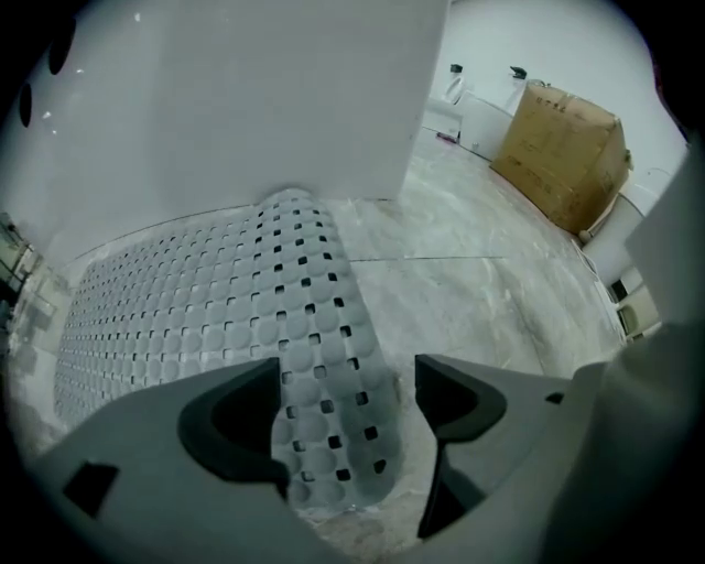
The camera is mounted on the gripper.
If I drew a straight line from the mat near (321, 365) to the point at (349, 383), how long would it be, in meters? It's about 0.027 m.
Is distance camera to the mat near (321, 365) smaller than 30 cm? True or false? True
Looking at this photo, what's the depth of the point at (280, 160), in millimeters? About 203 mm.
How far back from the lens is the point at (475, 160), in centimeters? Maybe 77.7 cm.
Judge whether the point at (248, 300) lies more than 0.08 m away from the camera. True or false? True
